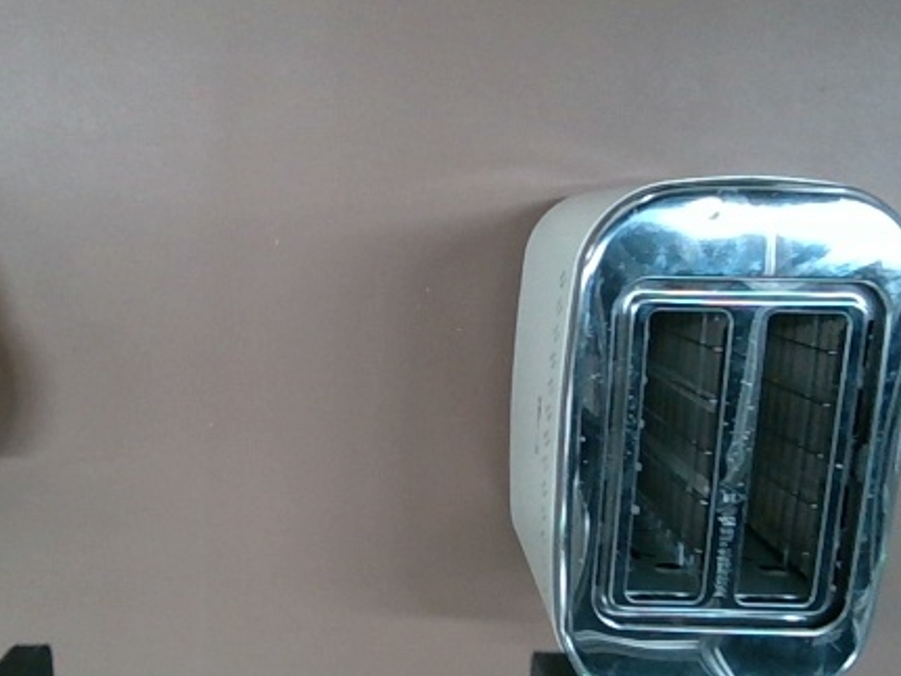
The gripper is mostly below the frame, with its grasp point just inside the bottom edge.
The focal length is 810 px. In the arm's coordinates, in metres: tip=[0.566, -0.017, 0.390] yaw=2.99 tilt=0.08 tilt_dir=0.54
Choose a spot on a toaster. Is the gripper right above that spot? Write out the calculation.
Toaster: pixel (715, 329)
Where the gripper would land: (364, 366)
Offset right in the image ≈ 0.167 m
Offset up in the image ≈ 0.043 m
Image right, in the arm's axes = (cos(yaw), sin(yaw)) = (cos(2.99), sin(2.99)) = (-0.989, 0.151)
Image up, in the arm's axes = (-sin(yaw), cos(yaw)) = (-0.151, -0.989)
Move = offset right × image right + offset up × image up = 0.167 × (-0.989, 0.151) + 0.043 × (-0.151, -0.989) = (-0.172, -0.017) m
Goal = tip + move = (0.566, -0.017) + (-0.172, -0.017) = (0.394, -0.034) m
Distance to move = √((-0.172)² + (-0.017)²) = 0.173 m
Lined up (within 0.02 m)? 0.173 ≥ 0.02, so no
